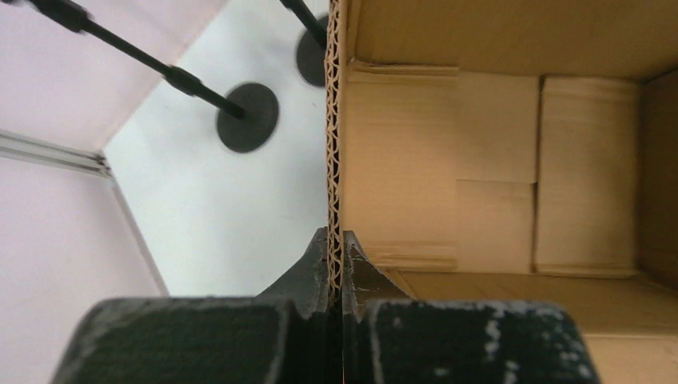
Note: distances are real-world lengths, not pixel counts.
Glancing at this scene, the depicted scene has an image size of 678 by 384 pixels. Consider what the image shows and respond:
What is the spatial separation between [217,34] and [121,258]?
42.6 centimetres

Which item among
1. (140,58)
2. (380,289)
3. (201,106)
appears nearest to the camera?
(380,289)

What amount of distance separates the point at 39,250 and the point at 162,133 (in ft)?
0.82

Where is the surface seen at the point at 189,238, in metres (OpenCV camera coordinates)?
(-0.240, 0.071, 0.539)

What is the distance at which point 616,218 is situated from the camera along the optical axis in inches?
10.77

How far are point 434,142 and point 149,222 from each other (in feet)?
1.64

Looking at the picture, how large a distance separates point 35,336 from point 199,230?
22.5 centimetres

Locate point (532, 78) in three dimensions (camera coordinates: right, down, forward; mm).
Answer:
(166, -99, 298)

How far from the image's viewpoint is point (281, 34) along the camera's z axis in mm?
533

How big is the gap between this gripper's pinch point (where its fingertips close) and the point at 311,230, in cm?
31.4

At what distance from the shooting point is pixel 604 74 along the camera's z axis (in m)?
0.29

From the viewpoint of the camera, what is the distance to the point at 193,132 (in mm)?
573

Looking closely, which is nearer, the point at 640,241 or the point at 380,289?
the point at 380,289

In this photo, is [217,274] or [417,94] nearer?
[417,94]

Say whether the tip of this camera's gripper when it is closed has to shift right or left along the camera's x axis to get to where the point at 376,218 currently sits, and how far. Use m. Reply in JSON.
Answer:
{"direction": "right", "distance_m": 0.031}

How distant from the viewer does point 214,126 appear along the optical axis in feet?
1.83

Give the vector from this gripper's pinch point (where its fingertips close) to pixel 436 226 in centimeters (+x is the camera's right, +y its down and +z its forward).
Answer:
(7.9, 0.8, 13.2)

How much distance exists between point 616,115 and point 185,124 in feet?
1.91

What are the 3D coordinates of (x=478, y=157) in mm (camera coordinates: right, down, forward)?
(118, -30, 295)

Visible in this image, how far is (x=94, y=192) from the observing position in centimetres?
65.7

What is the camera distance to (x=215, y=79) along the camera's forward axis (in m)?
0.57

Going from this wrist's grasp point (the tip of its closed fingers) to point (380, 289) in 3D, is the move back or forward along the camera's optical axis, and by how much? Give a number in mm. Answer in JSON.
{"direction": "back", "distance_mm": 67}

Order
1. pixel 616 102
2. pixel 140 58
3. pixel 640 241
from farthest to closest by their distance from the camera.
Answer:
pixel 140 58, pixel 616 102, pixel 640 241

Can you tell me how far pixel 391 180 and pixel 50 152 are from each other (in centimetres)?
65.2

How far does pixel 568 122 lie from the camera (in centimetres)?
29.3

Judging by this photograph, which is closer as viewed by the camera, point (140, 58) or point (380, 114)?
point (380, 114)

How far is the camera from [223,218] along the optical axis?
1.706 ft
